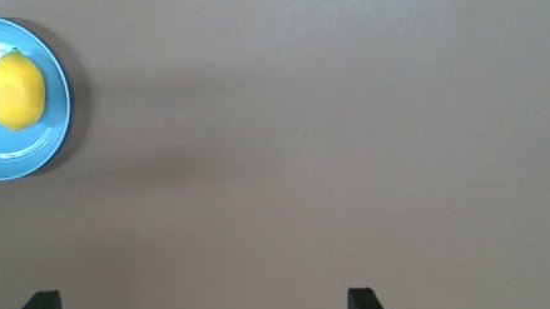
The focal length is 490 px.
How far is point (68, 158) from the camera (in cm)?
61.0
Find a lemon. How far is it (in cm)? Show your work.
Position in the image: (14, 85)
Endpoints: (15, 49), (15, 129)
Apparent size = 129 - 49 = 80 px
True size ≈ 9.0 cm
Depth = focal length × true size / apparent size = 490 × 9.0 / 80 = 55.1 cm
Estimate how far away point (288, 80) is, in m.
0.581
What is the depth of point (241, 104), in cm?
58.9
